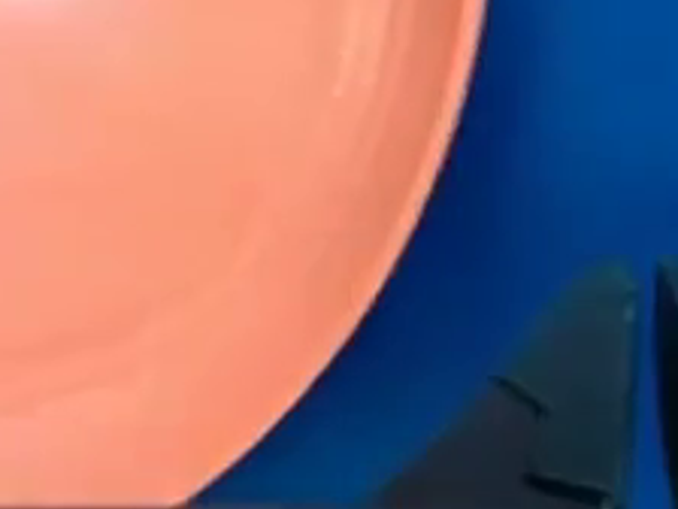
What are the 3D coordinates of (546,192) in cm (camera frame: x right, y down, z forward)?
(3.9, -1.2, 18.3)

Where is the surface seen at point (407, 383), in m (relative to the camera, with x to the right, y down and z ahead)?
(0.014, 0.024, 0.194)

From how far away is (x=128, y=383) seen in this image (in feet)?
0.648

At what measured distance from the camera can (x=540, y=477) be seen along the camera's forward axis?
0.200 feet

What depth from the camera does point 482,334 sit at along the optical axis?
189 mm

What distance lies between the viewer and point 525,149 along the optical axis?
184mm

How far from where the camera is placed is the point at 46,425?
0.664 feet

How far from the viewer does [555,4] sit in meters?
0.180

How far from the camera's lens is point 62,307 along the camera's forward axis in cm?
20.3

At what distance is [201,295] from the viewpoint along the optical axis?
19.4 centimetres

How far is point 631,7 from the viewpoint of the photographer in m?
0.175

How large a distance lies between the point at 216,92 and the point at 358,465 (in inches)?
2.98

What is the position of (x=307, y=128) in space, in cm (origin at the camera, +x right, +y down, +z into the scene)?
(-0.5, -2.3, 18.6)
